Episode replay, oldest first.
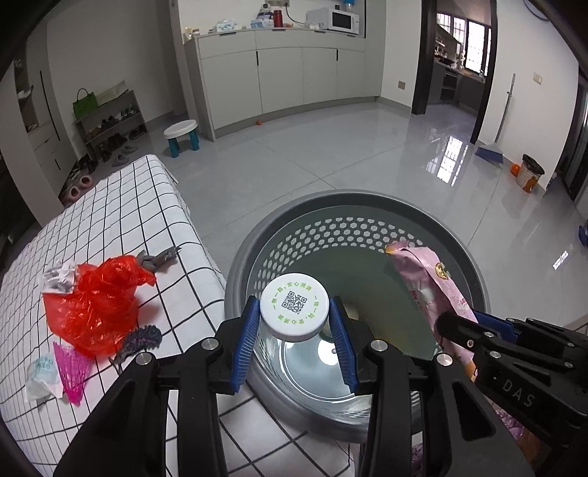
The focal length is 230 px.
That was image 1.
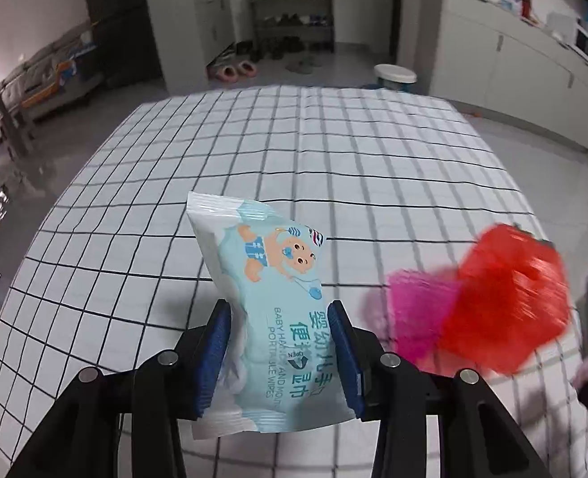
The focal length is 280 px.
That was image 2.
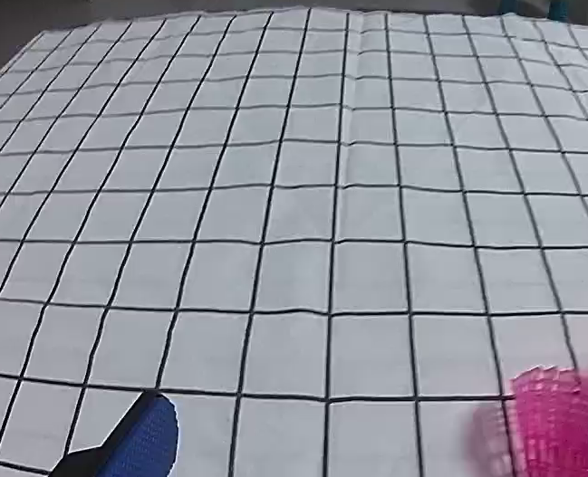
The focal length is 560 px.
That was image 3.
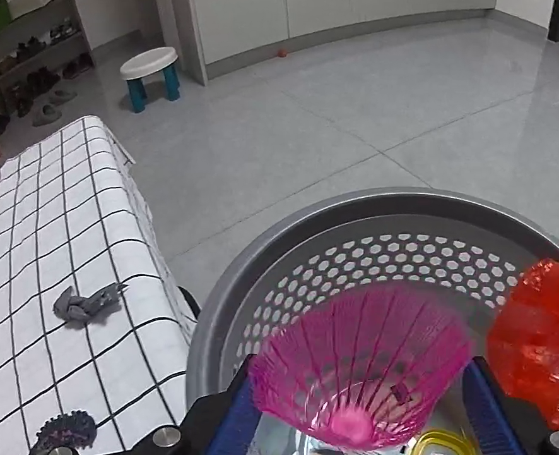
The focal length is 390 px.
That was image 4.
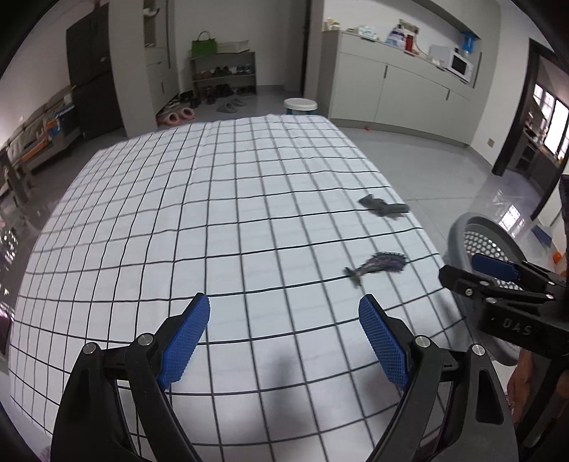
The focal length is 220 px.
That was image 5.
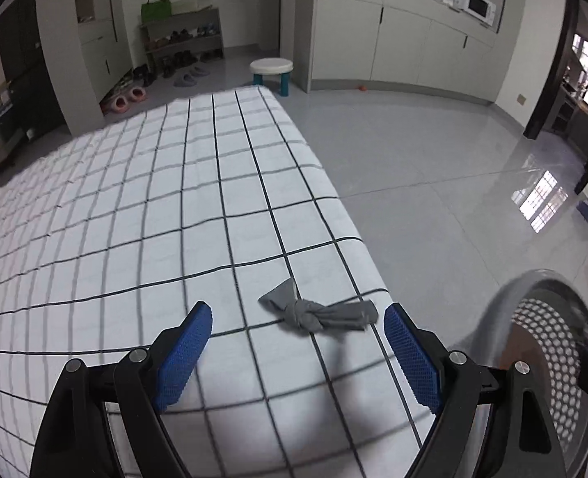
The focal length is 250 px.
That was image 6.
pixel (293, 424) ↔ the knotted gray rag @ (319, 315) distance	0.071 m.
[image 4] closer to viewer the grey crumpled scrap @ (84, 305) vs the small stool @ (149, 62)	The grey crumpled scrap.
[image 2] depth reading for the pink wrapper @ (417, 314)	0.184 m.
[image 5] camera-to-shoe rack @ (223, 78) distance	2.139 m.
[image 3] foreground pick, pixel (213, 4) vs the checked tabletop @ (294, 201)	The checked tabletop @ (294, 201).
